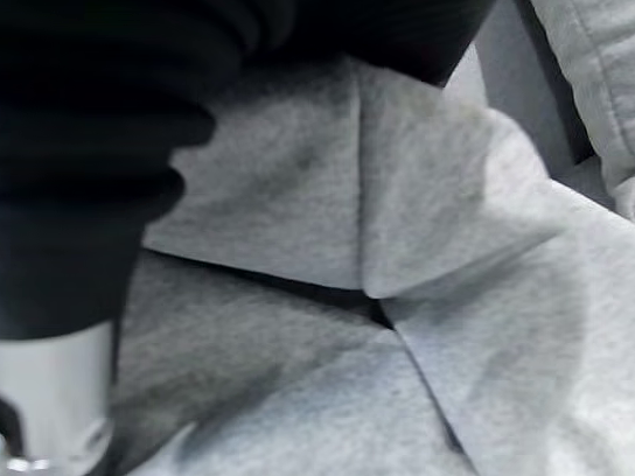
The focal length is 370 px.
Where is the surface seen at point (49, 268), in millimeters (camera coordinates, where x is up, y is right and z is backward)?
(-4, -35, -46)

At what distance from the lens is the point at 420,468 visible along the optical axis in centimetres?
8.5

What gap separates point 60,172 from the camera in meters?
0.04

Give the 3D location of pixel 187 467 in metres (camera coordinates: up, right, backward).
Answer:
(-0.051, -0.029, -0.076)

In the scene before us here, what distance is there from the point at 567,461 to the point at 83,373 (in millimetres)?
107

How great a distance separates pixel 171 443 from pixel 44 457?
1.03 inches

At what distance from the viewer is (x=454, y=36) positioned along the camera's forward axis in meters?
0.08

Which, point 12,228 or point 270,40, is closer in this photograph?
point 12,228

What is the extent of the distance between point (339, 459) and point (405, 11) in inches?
3.73

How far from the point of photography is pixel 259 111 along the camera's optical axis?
7.4cm

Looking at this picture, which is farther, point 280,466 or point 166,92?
point 280,466

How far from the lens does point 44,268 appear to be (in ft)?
0.15

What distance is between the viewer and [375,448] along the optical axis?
8.5 cm

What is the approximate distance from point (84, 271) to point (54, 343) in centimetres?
1.4

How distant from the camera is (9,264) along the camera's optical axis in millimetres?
44

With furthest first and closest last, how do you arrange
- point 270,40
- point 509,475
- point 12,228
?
point 509,475, point 270,40, point 12,228

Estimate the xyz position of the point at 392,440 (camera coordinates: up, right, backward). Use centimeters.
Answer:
(-4.9, 1.8, -8.7)

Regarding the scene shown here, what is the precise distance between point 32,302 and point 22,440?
0.099 ft

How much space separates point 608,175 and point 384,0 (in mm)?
223

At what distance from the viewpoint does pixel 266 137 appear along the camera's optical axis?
7.5 cm

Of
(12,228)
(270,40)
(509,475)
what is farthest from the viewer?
(509,475)

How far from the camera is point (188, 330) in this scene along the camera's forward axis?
0.09 metres

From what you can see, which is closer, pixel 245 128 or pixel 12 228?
pixel 12 228
